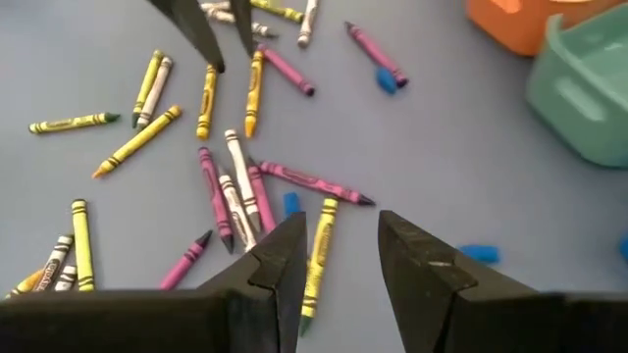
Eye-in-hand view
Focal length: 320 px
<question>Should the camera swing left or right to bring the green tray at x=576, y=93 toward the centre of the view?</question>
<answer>right</answer>
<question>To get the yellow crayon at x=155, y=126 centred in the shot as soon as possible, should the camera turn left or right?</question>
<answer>left</answer>
